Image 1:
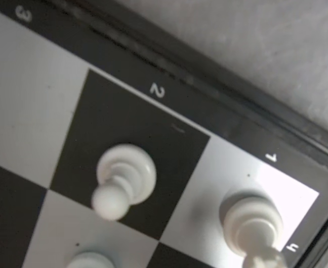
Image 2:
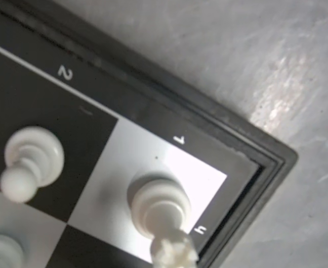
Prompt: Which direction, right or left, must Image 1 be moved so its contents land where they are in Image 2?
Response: left

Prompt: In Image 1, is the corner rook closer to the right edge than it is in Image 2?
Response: yes

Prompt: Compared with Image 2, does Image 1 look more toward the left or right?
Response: left

